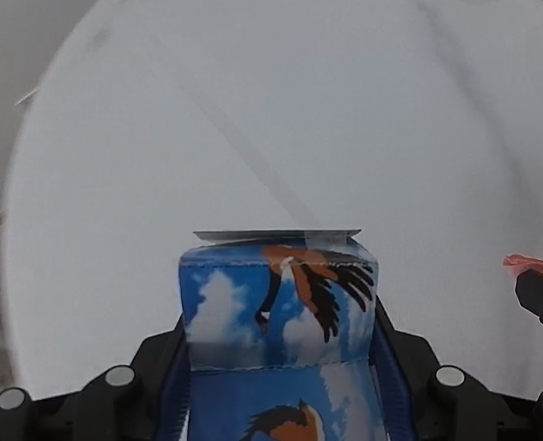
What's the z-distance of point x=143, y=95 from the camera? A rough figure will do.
Roughly 312 millimeters from the viewpoint.
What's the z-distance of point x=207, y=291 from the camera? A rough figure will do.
Roughly 88 millimeters from the viewpoint.
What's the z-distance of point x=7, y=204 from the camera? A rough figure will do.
Roughly 269 millimeters from the viewpoint.
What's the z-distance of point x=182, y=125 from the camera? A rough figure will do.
Roughly 295 millimeters from the viewpoint.
